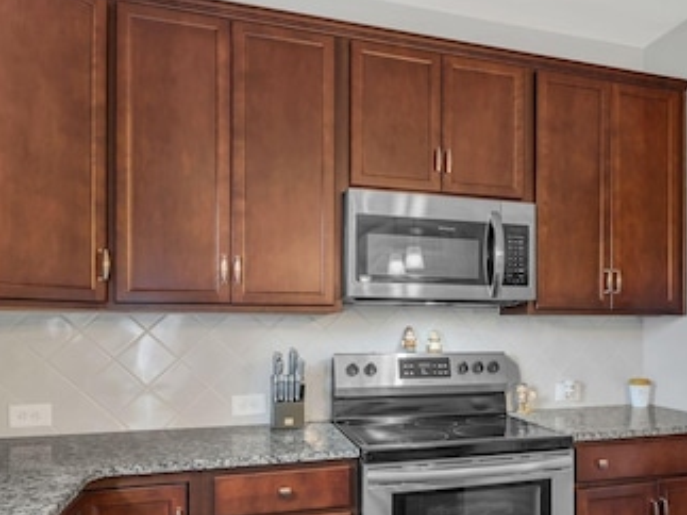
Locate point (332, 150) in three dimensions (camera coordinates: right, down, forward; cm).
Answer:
(-2, -41, 264)

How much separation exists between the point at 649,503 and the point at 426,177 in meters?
1.62

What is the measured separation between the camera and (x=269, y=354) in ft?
9.26

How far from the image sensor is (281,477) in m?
2.18

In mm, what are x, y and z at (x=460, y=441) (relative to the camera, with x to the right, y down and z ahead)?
(419, 657, 2258)

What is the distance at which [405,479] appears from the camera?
2.19m

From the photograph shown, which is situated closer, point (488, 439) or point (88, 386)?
point (488, 439)

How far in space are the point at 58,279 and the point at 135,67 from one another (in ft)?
2.57

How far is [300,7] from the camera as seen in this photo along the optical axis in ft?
9.88

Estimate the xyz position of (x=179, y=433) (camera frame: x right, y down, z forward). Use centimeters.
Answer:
(-61, 68, 264)

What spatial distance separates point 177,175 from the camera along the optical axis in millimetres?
2518

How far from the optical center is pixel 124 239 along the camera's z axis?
8.11 feet

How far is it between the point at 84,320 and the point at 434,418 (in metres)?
1.43

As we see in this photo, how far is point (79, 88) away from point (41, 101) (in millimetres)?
155

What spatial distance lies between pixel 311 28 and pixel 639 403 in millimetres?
2237

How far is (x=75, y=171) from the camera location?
237cm

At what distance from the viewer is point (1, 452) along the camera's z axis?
7.80 ft

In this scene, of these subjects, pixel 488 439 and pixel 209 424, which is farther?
pixel 209 424

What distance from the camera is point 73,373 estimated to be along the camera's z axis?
2686 mm

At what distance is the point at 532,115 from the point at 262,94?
1134mm

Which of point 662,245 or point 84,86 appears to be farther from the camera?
point 662,245
